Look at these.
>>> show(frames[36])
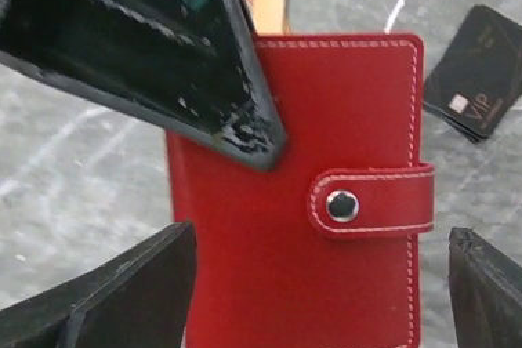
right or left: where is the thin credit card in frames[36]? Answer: right
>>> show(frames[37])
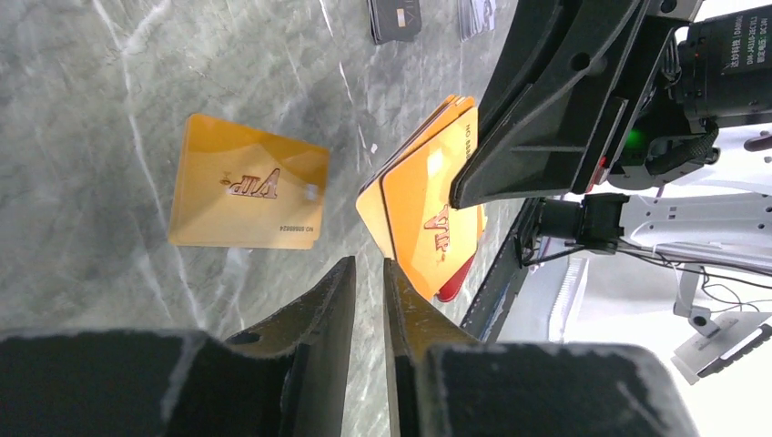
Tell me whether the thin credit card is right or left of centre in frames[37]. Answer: left
